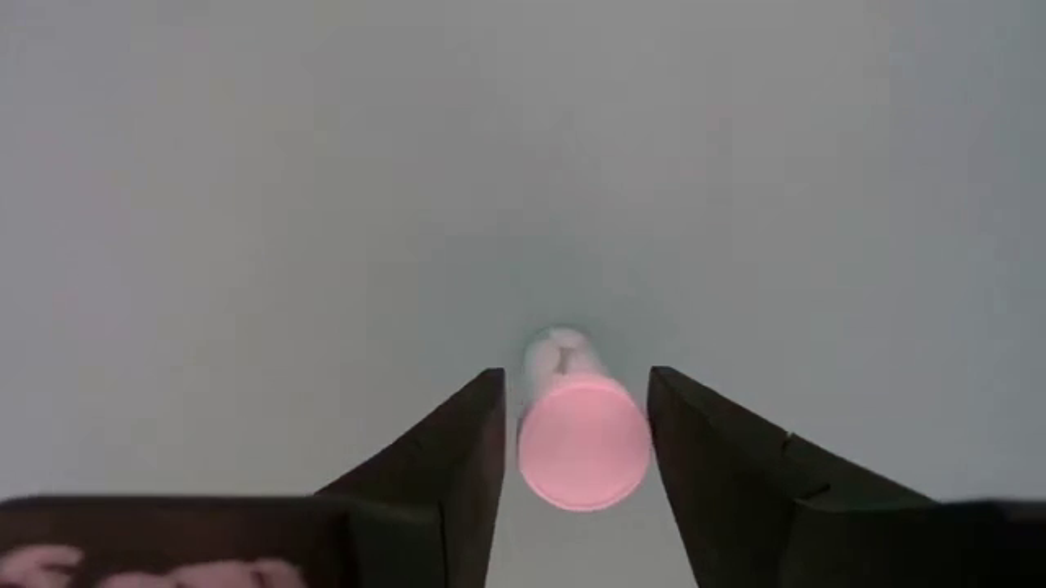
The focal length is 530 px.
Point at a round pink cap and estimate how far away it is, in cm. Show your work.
Position in the image: (582, 430)
Edges: (518, 442), (649, 442)
Size in pixels = 649 − 518 = 131 px
Real size ≈ 2.4 cm
Distance from the camera = focal length × real size / size in pixels = 530 × 2.4 / 131 = 9.7 cm
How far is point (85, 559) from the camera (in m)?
0.036
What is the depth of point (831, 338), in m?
0.159
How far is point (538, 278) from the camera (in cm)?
15.4
